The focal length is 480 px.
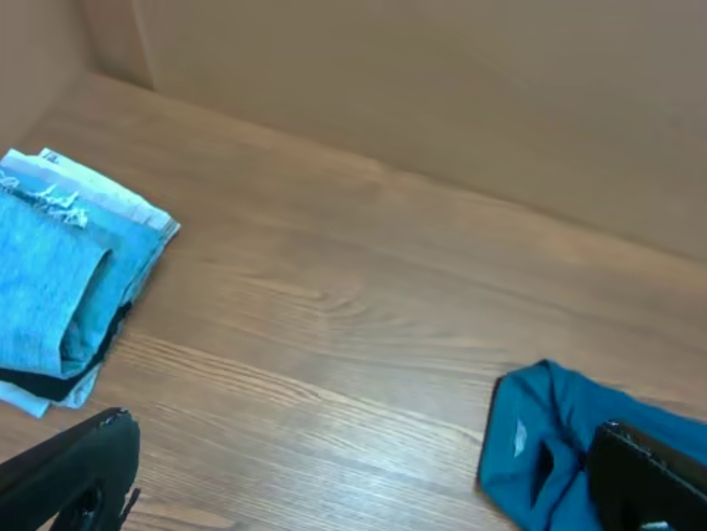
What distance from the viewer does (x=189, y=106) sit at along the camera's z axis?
769mm

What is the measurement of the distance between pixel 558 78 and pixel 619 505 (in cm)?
59.8

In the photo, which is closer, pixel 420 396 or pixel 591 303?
pixel 420 396

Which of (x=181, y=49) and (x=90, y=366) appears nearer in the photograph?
(x=90, y=366)

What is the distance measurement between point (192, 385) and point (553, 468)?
445 millimetres

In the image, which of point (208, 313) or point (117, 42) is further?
point (117, 42)

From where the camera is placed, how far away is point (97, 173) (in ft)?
2.089

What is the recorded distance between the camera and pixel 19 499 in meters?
0.066

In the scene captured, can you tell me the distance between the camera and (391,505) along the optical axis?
535 millimetres

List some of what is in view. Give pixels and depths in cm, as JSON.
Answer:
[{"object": "wooden wall", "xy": [485, 89], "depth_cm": 61.4}]

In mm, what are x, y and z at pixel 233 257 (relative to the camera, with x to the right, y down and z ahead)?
(-162, -11, 654)

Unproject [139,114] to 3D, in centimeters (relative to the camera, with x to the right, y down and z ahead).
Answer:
(-33.1, -23.4, 74.7)

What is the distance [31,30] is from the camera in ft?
2.131

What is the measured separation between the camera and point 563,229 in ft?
2.506

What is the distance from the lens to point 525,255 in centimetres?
72.8

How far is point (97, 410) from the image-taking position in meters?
0.538

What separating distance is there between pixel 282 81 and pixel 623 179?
0.514 m

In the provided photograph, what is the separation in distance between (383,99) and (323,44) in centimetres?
11.0
